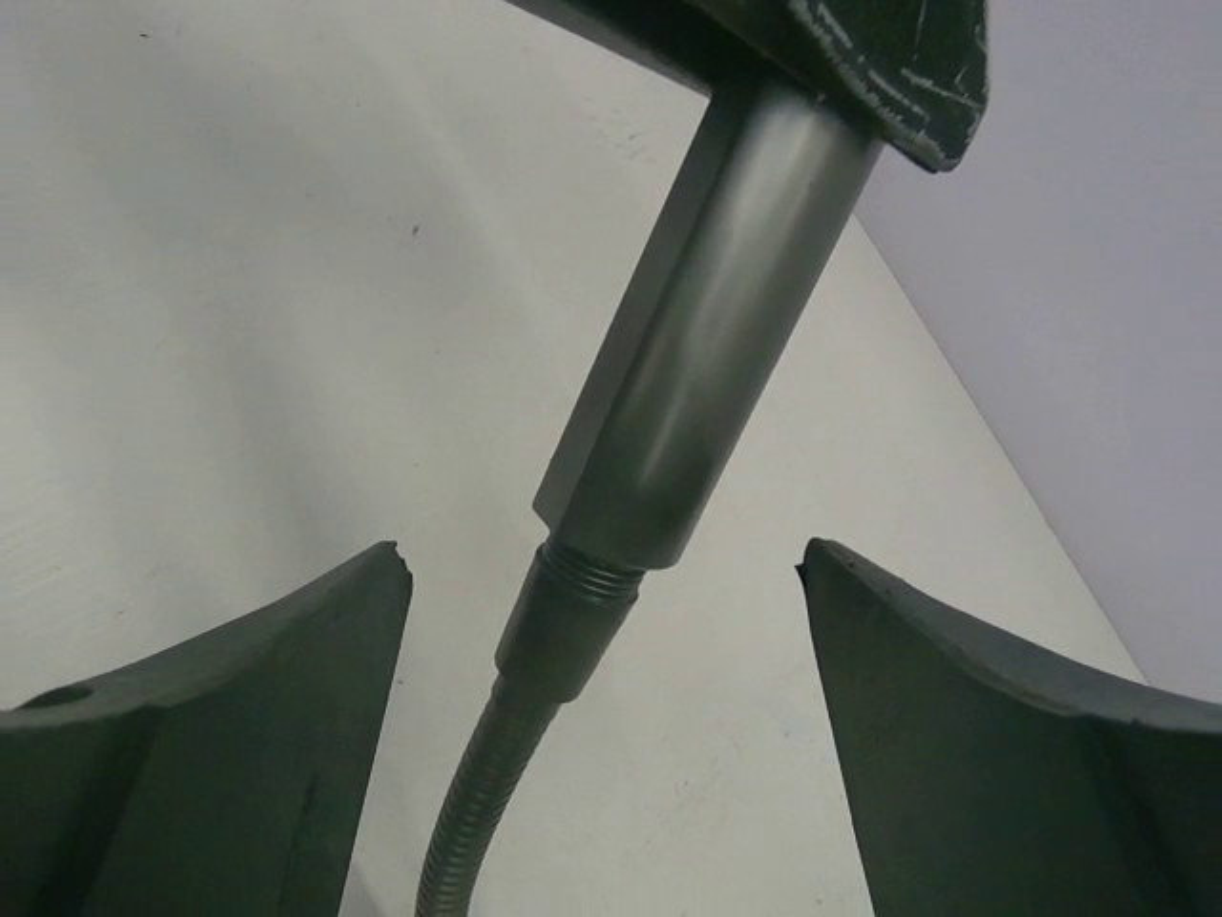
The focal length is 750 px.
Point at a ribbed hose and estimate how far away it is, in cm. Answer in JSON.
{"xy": [516, 721], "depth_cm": 15.4}
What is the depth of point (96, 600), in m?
0.235
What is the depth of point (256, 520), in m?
0.273
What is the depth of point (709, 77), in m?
0.121
